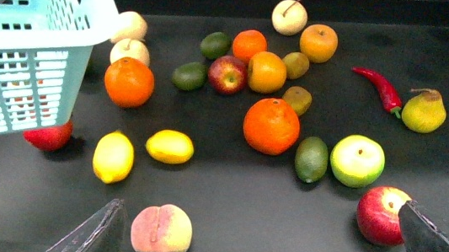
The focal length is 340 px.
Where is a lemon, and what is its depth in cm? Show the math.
Position in the image: (113, 153)
Endpoints: (113, 132), (113, 182)
Apparent size = 182 - 132 = 50 px
Real size ≈ 8.2 cm
Distance = focal length * real size / apparent size = 340 * 8.2 / 50 = 55.8 cm
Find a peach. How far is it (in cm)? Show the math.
Position in the image: (162, 230)
Endpoints: (130, 229), (191, 229)
Apparent size = 191 - 130 = 61 px
Real size ≈ 8.2 cm
Distance = focal length * real size / apparent size = 340 * 8.2 / 61 = 45.7 cm
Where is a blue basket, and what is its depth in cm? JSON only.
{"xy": [36, 78], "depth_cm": 31.8}
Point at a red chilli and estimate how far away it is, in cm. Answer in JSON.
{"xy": [388, 94], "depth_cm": 67.7}
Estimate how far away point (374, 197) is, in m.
0.479
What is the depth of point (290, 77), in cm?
73.6
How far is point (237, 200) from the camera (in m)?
0.537
